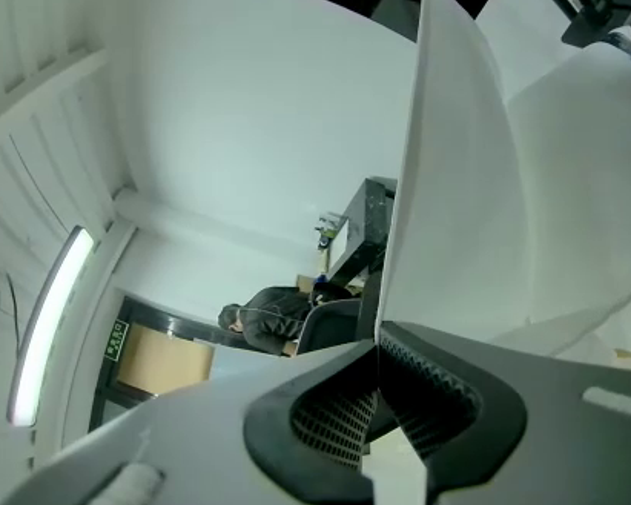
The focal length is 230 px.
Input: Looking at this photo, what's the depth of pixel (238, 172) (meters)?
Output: About 1.62 meters.
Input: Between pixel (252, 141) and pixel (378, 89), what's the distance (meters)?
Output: Looks like 0.83 meters.
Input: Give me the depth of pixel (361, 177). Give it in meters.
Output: Roughly 1.46 meters.
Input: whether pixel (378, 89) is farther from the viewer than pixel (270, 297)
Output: no
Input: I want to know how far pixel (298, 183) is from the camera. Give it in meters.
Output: Looks like 1.61 meters.
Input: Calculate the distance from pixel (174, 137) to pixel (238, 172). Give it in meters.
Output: Approximately 0.52 meters.
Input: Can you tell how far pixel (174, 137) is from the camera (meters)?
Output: The depth is 1.44 meters.
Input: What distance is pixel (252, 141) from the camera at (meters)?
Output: 1.38 meters, roughly.
